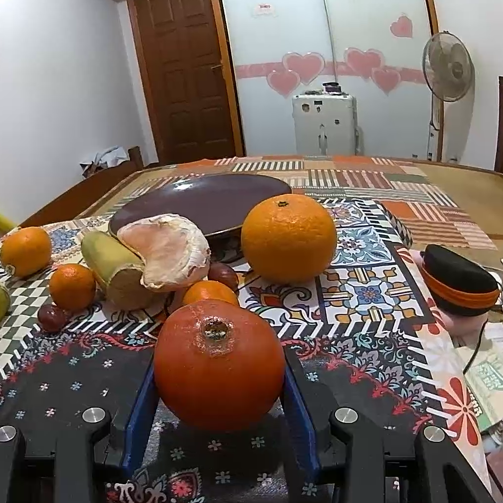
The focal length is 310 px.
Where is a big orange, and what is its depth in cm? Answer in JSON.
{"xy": [290, 238], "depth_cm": 18.1}
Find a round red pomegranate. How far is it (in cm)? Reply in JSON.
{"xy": [218, 358], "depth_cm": 9.1}
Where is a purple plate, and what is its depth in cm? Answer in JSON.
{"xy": [215, 202], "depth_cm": 34.3}
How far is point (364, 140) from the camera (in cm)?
177.3
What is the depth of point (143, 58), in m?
2.220
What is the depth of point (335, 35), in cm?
139.4
